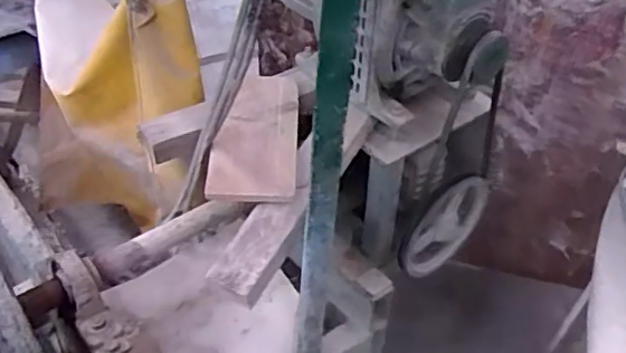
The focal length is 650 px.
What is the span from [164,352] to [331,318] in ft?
0.98

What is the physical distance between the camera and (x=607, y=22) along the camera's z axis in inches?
46.64

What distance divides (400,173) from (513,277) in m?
0.83

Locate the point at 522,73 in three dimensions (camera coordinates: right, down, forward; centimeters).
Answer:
(42.4, -20.9, 131.0)

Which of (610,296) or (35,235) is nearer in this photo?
(610,296)

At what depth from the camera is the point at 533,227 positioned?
162.3 centimetres

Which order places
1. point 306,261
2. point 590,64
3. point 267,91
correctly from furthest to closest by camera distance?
point 590,64 → point 267,91 → point 306,261

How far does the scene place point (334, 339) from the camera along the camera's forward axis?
3.780ft

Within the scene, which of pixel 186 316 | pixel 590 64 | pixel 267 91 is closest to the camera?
pixel 267 91

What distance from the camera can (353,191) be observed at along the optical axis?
108.8 centimetres

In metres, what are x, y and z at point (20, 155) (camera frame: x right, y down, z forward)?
(-0.912, -0.065, 2.022)

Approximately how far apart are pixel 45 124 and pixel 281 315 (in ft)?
2.15

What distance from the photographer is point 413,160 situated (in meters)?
1.07

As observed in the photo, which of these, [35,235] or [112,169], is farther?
[112,169]

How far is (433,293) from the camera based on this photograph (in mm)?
1685

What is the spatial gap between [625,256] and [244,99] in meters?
0.61

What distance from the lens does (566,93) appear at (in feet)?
4.36

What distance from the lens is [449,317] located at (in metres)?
1.65

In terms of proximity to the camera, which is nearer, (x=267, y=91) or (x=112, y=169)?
(x=267, y=91)

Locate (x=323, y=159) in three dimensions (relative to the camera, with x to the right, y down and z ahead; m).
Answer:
(0.012, -0.020, 0.760)

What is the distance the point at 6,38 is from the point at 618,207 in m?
1.17

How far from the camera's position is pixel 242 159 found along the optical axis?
35.94 inches

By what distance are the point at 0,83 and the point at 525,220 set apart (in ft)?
5.51
